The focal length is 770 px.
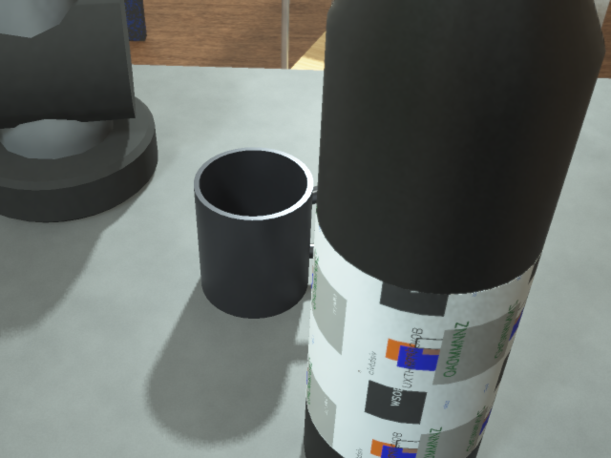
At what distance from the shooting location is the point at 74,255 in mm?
496

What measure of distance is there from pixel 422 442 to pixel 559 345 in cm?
16.6

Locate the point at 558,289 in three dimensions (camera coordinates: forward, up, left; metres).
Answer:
(0.487, -0.038, -0.161)

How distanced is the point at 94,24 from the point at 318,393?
0.265 m

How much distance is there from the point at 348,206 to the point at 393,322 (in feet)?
0.157

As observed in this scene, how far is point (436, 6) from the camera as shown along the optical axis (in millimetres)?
210

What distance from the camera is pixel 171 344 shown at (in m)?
0.442

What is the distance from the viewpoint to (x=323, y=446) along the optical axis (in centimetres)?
35.6

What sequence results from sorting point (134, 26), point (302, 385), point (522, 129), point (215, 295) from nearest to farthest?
1. point (522, 129)
2. point (302, 385)
3. point (215, 295)
4. point (134, 26)

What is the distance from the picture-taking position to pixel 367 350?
293mm

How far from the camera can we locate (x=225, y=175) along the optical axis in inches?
18.19

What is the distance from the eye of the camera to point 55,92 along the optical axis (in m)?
0.472

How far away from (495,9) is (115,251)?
1.145 feet

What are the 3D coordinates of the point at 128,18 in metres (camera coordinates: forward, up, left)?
(2.279, 0.625, 0.526)

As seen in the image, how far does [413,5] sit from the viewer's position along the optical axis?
0.698 feet

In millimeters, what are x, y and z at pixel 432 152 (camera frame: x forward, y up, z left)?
(226, 23, -38)

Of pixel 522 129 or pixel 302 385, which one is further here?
pixel 302 385

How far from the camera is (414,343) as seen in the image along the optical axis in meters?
0.281

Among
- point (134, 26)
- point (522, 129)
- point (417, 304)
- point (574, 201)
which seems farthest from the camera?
point (134, 26)

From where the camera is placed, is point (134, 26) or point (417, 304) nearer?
point (417, 304)

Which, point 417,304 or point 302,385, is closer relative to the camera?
point 417,304

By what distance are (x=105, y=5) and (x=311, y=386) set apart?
265mm

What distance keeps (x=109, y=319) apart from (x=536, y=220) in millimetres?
284
